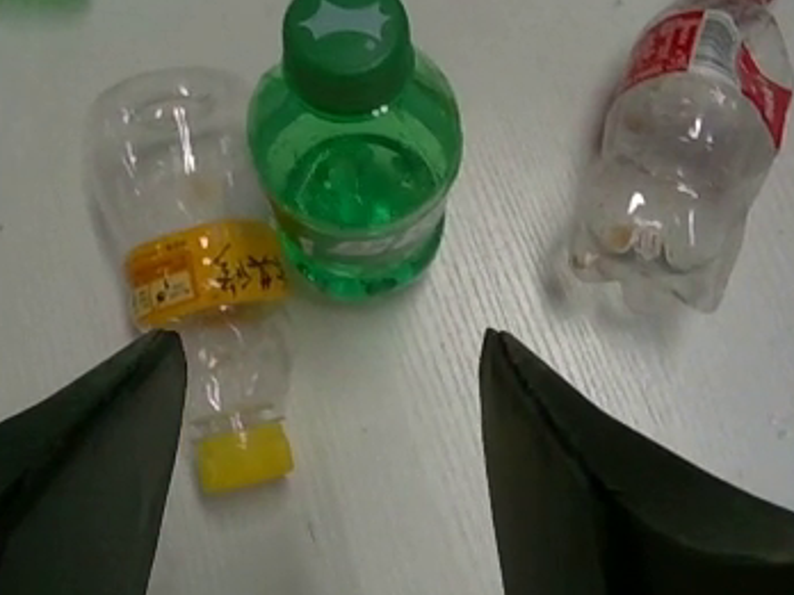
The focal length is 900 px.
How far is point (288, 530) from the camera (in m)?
0.33
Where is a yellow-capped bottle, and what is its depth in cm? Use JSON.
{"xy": [195, 276], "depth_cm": 29.4}
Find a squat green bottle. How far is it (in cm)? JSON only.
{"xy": [350, 142], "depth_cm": 23.1}
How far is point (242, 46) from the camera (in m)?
0.38
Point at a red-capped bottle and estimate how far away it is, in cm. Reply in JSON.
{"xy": [674, 151], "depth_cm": 30.2}
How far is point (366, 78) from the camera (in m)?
0.20
